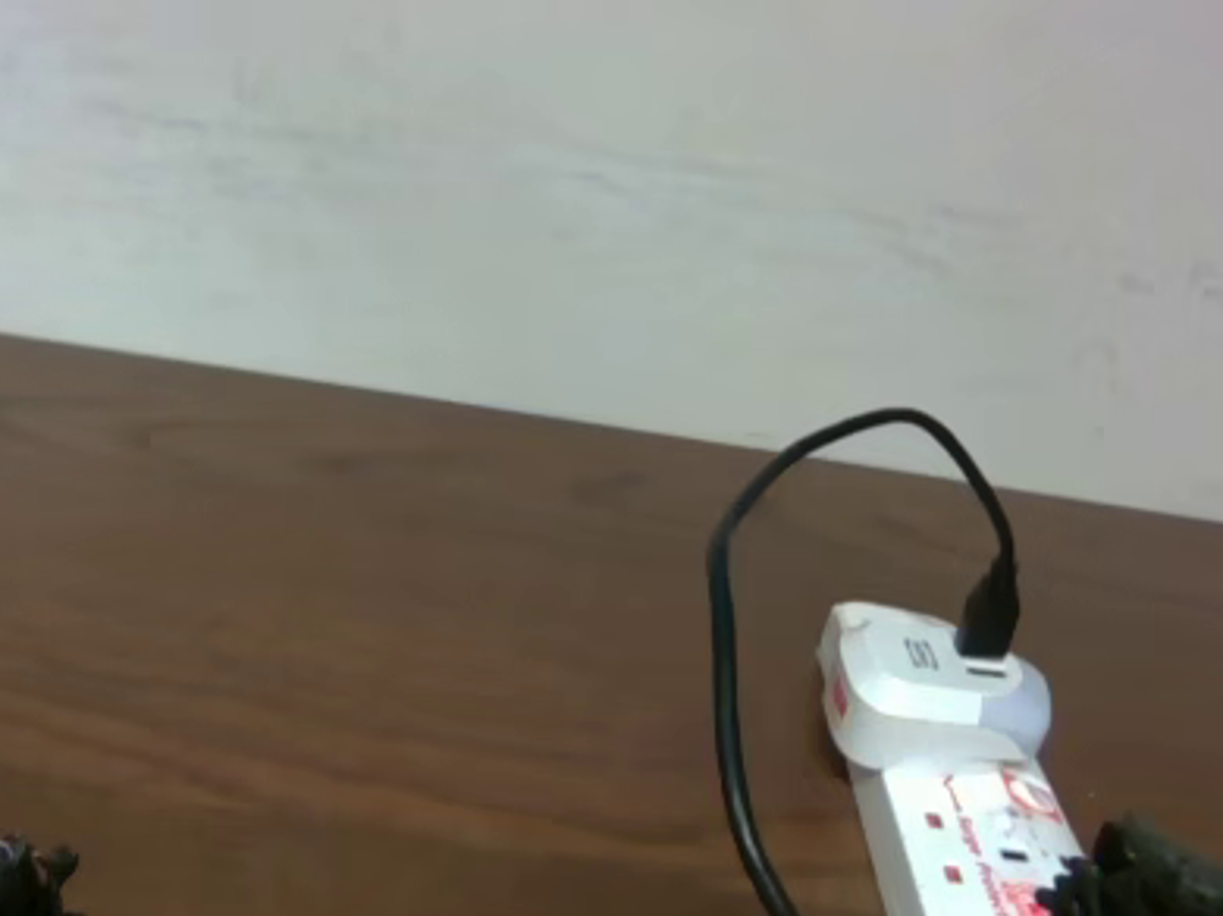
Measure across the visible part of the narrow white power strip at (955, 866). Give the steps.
Actual size ≈ 6.4 cm
Endpoints: (879, 882), (1075, 842)
Size in pixels = sqrt((1075 - 879)^2 + (882 - 842)^2) = 200 px
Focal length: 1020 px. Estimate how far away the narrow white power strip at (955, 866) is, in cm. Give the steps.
Depth = focal length * actual size / size in pixels = 1020 * 6.4 / 200 = 32.6 cm
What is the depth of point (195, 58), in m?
0.533
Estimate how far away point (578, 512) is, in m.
0.529
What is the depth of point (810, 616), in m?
0.471
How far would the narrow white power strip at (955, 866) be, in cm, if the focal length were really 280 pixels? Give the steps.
Depth = focal length * actual size / size in pixels = 280 * 6.4 / 200 = 9.0 cm
